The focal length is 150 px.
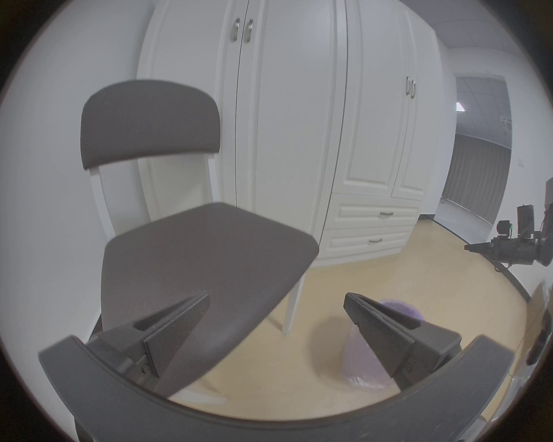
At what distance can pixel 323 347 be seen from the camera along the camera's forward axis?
44.0 centimetres

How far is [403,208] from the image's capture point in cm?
74.7

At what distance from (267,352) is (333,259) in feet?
2.005

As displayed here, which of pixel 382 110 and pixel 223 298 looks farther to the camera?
pixel 382 110

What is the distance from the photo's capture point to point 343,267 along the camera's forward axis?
0.849m

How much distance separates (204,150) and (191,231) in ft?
0.850

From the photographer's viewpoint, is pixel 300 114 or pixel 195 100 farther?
pixel 300 114

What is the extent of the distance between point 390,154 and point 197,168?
33.70 inches

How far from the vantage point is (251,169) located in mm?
527

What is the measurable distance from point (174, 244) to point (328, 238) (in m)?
0.676

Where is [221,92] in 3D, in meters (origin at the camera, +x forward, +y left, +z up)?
(0.380, 0.181, 0.429)

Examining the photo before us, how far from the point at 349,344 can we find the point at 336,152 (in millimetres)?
672

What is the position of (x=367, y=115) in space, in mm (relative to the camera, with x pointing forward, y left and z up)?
(480, -381, 447)

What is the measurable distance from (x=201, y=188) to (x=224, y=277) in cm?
42.8

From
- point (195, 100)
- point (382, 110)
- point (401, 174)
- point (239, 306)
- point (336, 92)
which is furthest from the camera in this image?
point (401, 174)

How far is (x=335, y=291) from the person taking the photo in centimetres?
68.9

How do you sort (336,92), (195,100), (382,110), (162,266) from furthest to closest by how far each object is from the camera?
1. (382,110)
2. (336,92)
3. (195,100)
4. (162,266)

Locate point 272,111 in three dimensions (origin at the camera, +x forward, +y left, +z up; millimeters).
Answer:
(440, 14, 379)

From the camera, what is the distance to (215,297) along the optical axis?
0.554 ft

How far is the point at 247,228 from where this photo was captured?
32.1 centimetres

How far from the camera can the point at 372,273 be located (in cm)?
79.9

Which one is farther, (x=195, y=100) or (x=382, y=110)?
(x=382, y=110)

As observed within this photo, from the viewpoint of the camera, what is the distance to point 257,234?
1.004 feet
